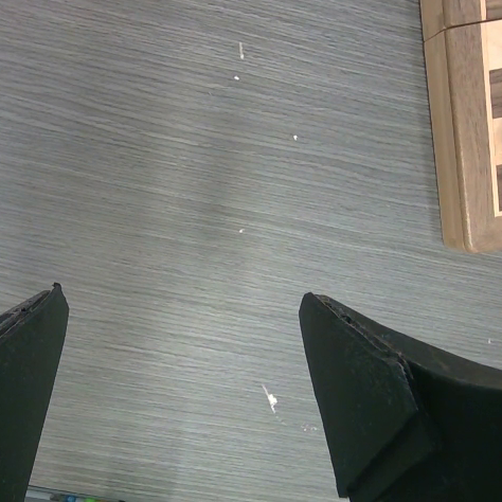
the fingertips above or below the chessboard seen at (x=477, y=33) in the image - Below.
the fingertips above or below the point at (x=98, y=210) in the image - Below.
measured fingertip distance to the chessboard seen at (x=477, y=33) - 25 centimeters.
